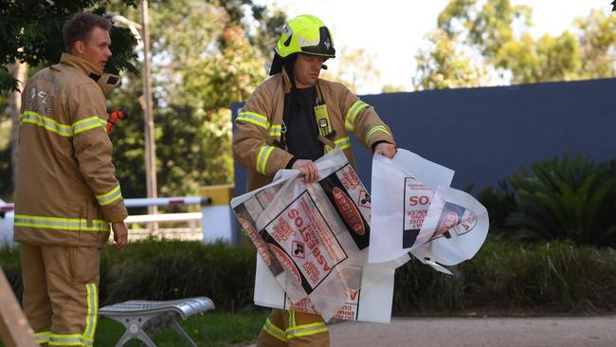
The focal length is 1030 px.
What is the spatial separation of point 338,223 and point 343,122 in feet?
1.88

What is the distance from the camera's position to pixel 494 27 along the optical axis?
64.2 metres

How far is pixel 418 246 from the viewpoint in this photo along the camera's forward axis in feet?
16.8

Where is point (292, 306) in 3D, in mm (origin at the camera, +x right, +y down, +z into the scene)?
(-79, 673, 5199)

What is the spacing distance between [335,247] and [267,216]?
0.39m

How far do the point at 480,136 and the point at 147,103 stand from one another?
16.8 meters

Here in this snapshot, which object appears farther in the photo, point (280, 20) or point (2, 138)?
point (2, 138)

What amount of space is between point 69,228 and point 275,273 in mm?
1035

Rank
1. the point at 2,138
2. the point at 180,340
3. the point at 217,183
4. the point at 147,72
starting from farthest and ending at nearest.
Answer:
the point at 2,138 → the point at 217,183 → the point at 147,72 → the point at 180,340

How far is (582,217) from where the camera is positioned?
1062 centimetres

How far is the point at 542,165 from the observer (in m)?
11.6

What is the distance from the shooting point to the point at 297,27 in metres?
5.29

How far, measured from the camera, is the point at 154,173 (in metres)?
28.8

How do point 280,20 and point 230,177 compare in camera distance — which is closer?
point 280,20

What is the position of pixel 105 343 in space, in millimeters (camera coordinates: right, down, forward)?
(-1557, 1309, 7910)

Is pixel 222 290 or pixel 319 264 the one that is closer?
pixel 319 264

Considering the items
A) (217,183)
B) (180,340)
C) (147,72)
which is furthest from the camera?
(217,183)

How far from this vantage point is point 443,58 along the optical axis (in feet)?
138

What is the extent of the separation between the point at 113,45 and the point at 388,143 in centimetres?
368

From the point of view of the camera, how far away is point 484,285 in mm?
9023

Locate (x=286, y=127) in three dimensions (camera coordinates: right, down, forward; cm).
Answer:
(-11, -24, 536)

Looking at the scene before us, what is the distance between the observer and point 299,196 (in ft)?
16.9

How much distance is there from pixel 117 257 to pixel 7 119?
3605 cm
